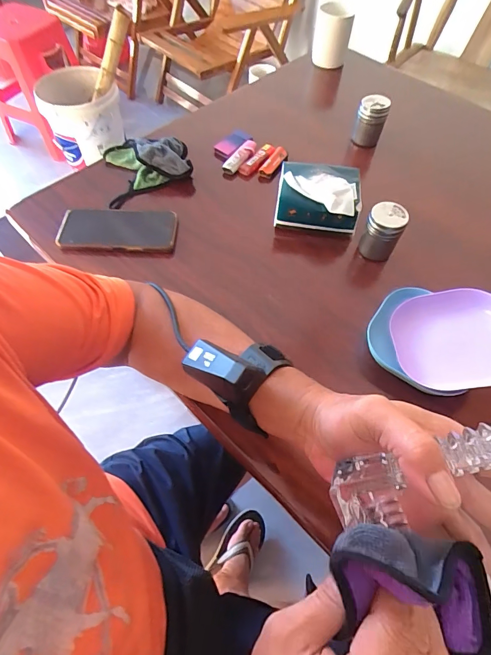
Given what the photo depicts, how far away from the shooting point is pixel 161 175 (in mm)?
603

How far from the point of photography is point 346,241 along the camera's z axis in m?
0.57

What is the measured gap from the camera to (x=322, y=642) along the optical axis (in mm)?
205

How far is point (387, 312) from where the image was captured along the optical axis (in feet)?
1.53

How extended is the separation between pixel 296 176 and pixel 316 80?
46.7 centimetres

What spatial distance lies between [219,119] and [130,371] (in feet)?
2.63

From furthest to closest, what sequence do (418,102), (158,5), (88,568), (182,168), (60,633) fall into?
(158,5)
(418,102)
(182,168)
(88,568)
(60,633)

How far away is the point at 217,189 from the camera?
0.65 metres

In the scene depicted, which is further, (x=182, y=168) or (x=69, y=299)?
(x=182, y=168)

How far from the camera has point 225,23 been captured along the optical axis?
5.247 feet

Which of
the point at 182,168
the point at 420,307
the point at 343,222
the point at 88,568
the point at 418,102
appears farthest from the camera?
the point at 418,102

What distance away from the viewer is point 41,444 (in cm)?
27.8

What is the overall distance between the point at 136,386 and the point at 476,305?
100.4 cm

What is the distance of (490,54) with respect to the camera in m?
1.42

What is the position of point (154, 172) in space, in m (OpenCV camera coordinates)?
(-0.150, -0.254, 0.603)

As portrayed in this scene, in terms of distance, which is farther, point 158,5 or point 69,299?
point 158,5

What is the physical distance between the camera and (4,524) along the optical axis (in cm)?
22.6

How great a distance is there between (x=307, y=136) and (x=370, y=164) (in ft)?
0.44

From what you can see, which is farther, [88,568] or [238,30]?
[238,30]

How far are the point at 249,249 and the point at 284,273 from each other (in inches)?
2.57

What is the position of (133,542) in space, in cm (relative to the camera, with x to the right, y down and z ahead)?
(-11.3, 21.7, 37.1)

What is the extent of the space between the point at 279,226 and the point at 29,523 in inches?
18.61

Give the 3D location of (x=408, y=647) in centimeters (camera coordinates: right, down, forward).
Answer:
(8.4, 16.4, 18.9)
